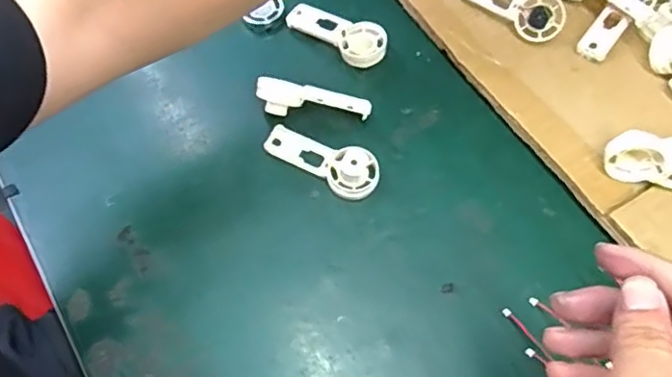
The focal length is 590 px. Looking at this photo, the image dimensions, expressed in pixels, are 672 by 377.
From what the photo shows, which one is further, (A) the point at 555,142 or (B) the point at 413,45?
(B) the point at 413,45

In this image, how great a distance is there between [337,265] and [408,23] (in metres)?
0.236

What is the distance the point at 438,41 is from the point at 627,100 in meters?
0.163

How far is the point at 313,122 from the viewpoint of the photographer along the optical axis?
481mm

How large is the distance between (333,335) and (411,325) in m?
0.056

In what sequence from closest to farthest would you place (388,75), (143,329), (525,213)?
(143,329) → (525,213) → (388,75)

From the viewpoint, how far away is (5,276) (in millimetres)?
837

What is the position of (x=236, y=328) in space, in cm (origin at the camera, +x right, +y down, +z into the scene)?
(-7.1, 9.9, 41.6)

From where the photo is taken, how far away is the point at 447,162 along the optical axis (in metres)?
0.482

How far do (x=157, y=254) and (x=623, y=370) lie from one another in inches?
12.47

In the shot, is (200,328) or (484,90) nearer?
(200,328)

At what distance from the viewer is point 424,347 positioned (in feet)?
1.373

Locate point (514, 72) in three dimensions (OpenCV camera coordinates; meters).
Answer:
(0.151, -0.099, 0.505)

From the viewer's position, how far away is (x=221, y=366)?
40.5cm

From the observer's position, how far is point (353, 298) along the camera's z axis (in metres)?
0.430

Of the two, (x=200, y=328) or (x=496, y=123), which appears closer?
(x=200, y=328)

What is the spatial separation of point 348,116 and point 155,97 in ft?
0.536

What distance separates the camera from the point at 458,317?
42.7 cm

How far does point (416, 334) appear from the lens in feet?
1.384

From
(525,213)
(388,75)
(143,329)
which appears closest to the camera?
(143,329)

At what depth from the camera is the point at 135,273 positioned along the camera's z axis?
1.403ft

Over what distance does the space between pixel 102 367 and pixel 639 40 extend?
505mm

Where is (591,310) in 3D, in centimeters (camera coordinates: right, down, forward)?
(12.0, 5.7, 28.4)
